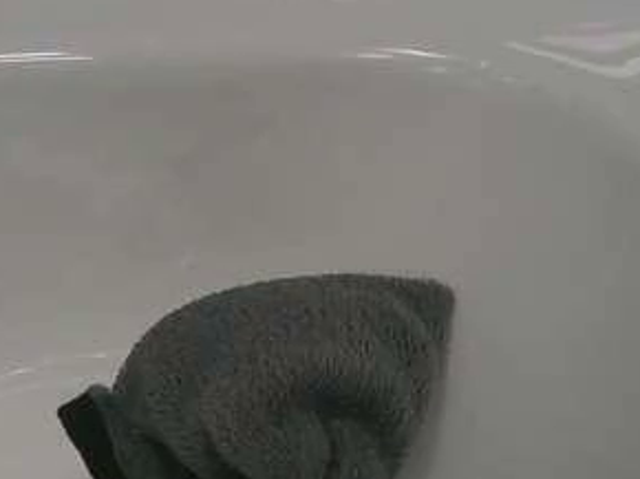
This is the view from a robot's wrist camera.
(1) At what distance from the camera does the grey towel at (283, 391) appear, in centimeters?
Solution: 17.2 cm
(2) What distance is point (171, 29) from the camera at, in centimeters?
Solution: 24.5 cm
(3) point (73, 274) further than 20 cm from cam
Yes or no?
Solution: yes
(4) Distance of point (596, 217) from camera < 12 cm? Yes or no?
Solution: no
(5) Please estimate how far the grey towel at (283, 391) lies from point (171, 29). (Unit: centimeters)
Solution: 12.1 cm
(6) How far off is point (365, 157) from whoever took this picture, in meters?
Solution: 0.231 m
